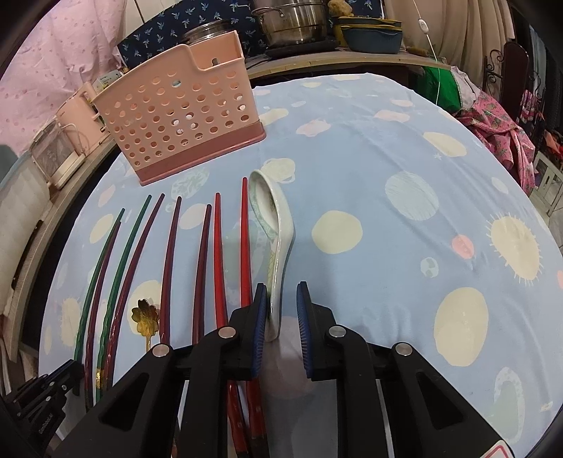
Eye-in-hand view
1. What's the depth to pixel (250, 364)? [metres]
~0.063 m
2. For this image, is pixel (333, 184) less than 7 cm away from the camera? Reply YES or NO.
NO
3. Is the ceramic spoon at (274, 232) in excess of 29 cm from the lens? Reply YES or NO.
NO
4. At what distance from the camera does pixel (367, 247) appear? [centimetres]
~13.3 cm
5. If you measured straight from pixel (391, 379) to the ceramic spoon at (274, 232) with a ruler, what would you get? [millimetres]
~117 mm
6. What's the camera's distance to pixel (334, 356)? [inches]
~2.6 in
